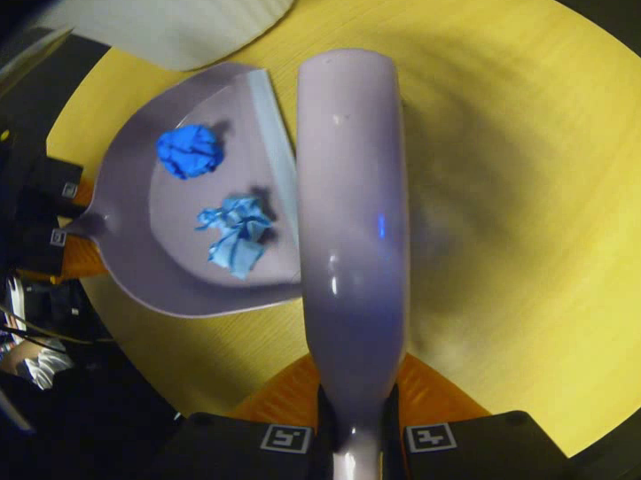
Straight-line distance, the surface at (159, 176) to the surface at (472, 235): 240 mm.
Between the surface at (478, 409) and the surface at (159, 176), the one closer to the camera is the surface at (478, 409).
The depth of the surface at (516, 199) is 136 mm.
The straight-line distance between the surface at (551, 242) and the surface at (478, 409) is 123 mm.
In the real scene, the surface at (454, 137) and the surface at (516, 199) are separated by 56 mm, point to point.
The distance from the camera to the surface at (484, 142) is 138 mm.
